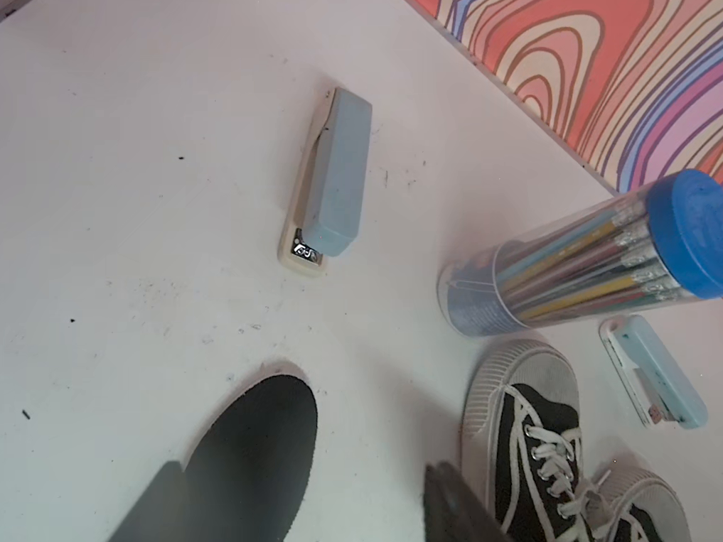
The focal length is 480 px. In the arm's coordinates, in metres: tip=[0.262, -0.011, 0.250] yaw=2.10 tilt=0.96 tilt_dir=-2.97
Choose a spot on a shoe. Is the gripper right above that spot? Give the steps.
Shoe: at (520, 425)
Going straight down, the gripper lands at: (130, 455)
Gap right in the picture ≈ 0.275 m
Gap up in the picture ≈ 0.016 m
Picture right, in the arm's axes = (cos(yaw), sin(yaw)) = (cos(2.10), sin(2.10)) = (-0.505, 0.863)
Picture up, in the arm's axes = (-sin(yaw), cos(yaw)) = (-0.863, -0.505)
Move = gap right × picture right + gap up × picture up = 0.275 × (-0.505, 0.863) + 0.016 × (-0.863, -0.505) = (-0.153, 0.229) m
Goal = tip + move = (0.262, -0.011) + (-0.153, 0.229) = (0.109, 0.218) m
Length of the move = √((-0.153)² + 0.229²) = 0.275 m
Lined up (within 0.02 m)? 0.275 ≥ 0.02, so no
